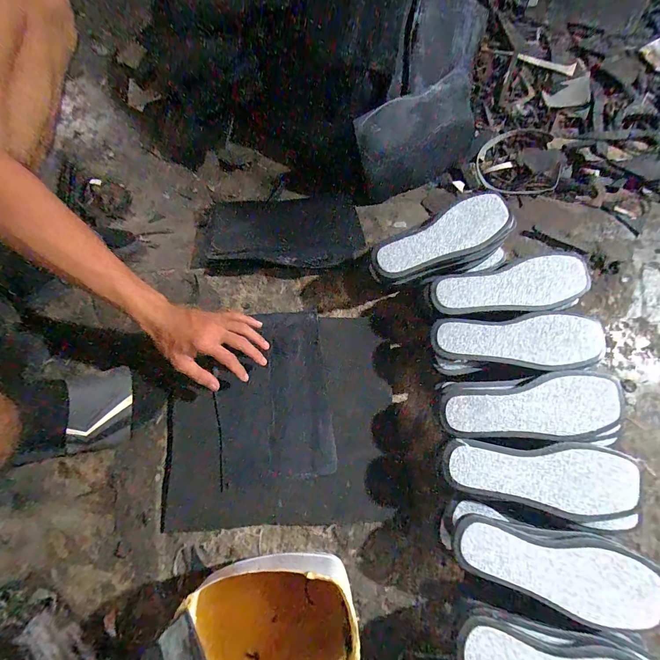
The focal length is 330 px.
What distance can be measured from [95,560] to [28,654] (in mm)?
115

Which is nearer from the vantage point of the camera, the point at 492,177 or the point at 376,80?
the point at 376,80

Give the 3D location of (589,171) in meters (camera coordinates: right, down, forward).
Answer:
(0.564, -0.344, 0.714)

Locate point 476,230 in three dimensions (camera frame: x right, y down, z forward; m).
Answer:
(0.227, -0.154, 0.508)

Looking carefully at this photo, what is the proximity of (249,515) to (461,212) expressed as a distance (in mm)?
569

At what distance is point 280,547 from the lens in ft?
1.532

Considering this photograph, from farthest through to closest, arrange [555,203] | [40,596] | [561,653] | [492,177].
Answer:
[492,177], [555,203], [40,596], [561,653]

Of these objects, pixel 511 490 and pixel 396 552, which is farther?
pixel 396 552

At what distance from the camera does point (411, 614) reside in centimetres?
42.2

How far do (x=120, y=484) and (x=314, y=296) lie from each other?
413 millimetres

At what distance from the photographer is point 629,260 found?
605 mm

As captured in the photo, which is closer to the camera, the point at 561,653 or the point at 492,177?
the point at 561,653

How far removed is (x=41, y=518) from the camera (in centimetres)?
46.4

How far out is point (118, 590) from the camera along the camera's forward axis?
0.440m

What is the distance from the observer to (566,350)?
0.465 metres

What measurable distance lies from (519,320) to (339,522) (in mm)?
396

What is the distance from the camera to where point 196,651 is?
1.048 feet

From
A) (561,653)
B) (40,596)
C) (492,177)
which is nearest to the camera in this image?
(561,653)

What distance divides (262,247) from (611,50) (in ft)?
3.477

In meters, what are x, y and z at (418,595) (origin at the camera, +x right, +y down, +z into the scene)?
(0.116, 0.348, 0.430)

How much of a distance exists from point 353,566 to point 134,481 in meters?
0.339

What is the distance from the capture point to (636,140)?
0.762 meters

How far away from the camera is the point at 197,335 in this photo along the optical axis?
45.1cm
